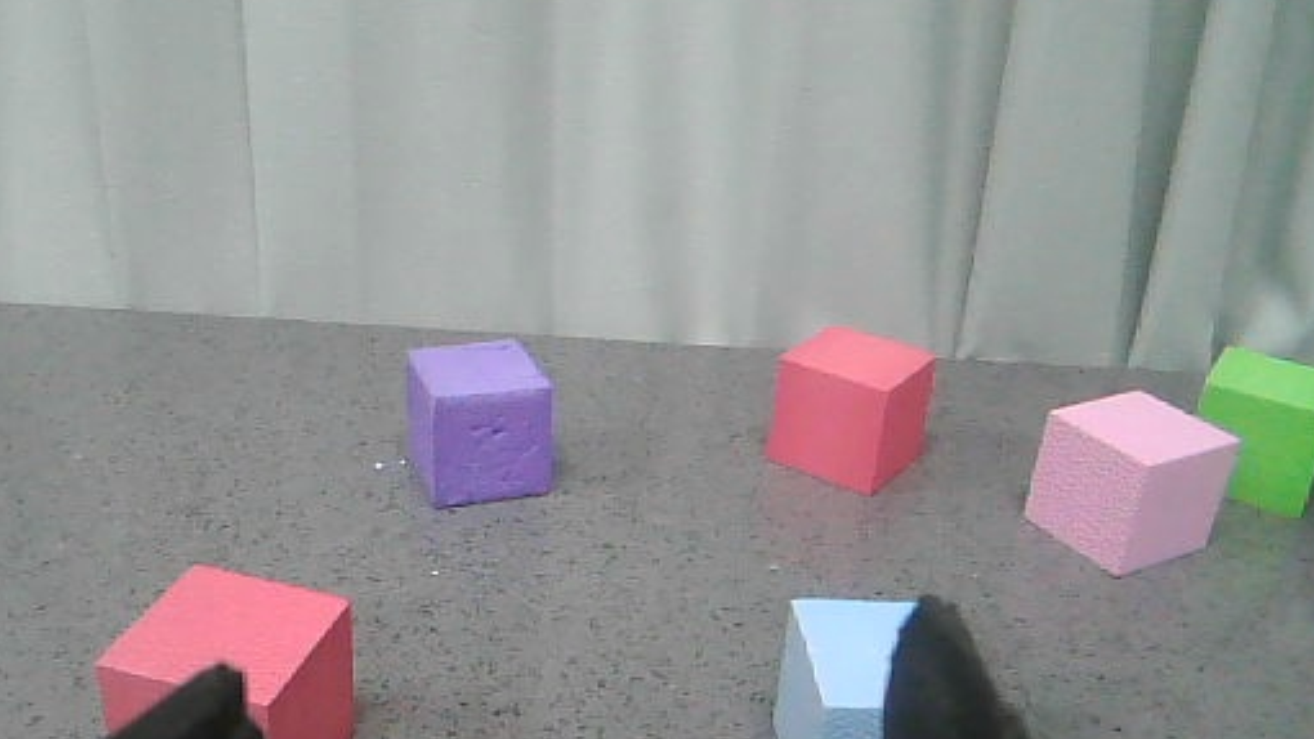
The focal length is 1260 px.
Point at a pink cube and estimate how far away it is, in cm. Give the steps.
Location: (287, 634)
Opposite edges: (144, 616), (349, 735)
Apparent size = √((349 − 144)² + (735 − 616)²) = 237 px
Real size ≈ 8.3 cm
Depth = focal length × real size / apparent size = 1260 × 8.3 / 237 = 44.1 cm
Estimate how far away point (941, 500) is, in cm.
65.0
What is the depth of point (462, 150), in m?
0.757
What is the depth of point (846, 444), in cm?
64.4
